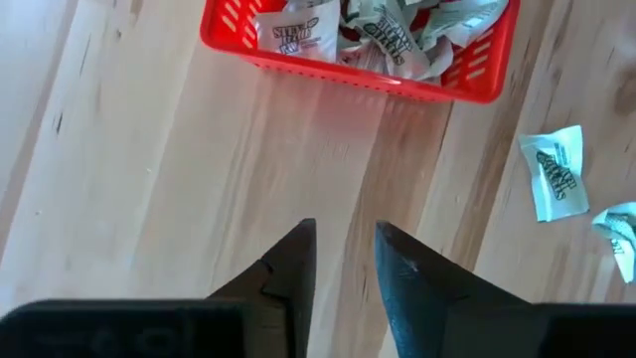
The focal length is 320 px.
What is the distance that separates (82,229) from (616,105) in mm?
375

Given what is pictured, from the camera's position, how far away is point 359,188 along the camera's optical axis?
21.8 centimetres

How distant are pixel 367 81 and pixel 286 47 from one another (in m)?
0.060

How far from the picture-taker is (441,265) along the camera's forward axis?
0.249ft

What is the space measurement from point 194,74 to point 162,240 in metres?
0.116

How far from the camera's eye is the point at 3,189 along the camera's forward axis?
0.222 metres

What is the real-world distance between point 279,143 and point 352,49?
0.251ft

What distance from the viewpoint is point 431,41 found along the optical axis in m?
0.196

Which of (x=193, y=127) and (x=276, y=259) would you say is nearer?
(x=276, y=259)

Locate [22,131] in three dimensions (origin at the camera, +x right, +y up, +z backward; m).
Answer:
(-0.208, 0.035, -0.222)

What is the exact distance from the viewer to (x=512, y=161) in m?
0.216

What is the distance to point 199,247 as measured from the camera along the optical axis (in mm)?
220

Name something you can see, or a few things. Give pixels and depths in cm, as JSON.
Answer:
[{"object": "red basket", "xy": [328, 68], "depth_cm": 16.9}]

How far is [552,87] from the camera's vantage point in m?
0.216

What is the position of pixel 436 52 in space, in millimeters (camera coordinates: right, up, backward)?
(75, 84, -206)

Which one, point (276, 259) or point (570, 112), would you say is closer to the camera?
point (276, 259)

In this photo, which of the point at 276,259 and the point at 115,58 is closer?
the point at 276,259

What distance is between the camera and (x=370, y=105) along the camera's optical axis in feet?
0.716
